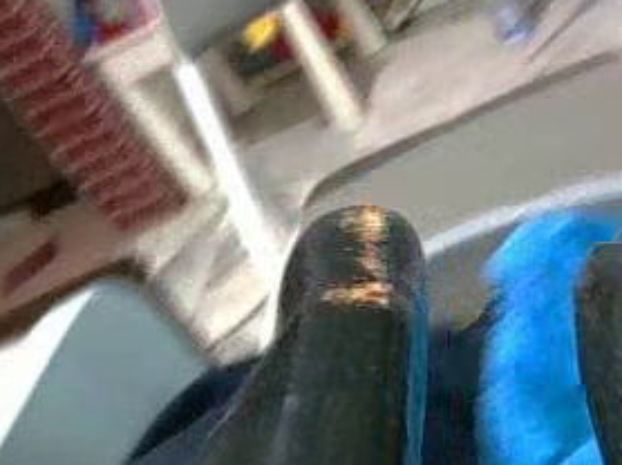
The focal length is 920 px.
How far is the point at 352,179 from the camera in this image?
0.916 metres

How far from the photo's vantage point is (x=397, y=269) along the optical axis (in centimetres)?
8.5

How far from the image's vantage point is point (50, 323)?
1.444 ft

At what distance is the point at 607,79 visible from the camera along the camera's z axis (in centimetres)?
81.7

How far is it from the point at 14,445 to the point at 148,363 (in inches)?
3.53

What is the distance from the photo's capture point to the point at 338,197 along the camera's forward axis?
899 mm

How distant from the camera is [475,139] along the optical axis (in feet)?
2.806

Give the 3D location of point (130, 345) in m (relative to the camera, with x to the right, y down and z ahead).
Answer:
(-0.084, 0.054, 0.451)

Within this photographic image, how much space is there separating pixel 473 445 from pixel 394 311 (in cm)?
15.0

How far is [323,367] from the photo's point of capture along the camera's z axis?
68mm

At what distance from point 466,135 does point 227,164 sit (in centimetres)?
23.1

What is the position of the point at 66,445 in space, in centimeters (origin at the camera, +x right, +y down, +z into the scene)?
(-9.9, 8.7, 39.2)

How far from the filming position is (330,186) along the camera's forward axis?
3.073 ft

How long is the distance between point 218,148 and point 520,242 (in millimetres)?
632

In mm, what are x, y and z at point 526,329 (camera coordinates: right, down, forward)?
(54, 25, 222)

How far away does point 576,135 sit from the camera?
763 mm
